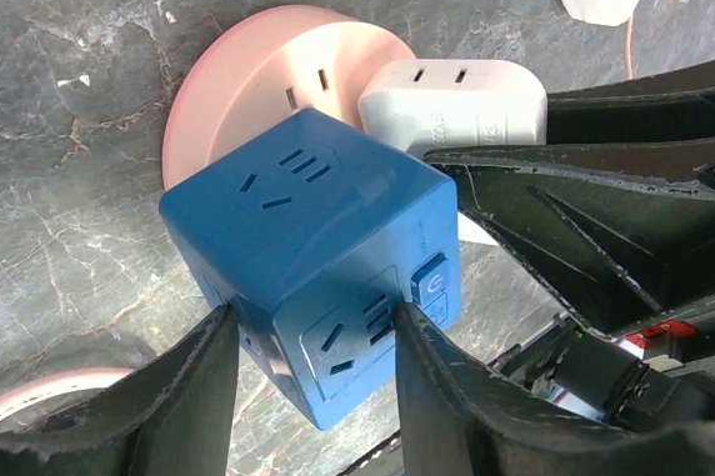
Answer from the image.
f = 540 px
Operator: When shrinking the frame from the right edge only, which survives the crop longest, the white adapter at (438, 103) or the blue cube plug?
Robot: the blue cube plug
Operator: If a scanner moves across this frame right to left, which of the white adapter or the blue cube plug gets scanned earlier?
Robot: the white adapter
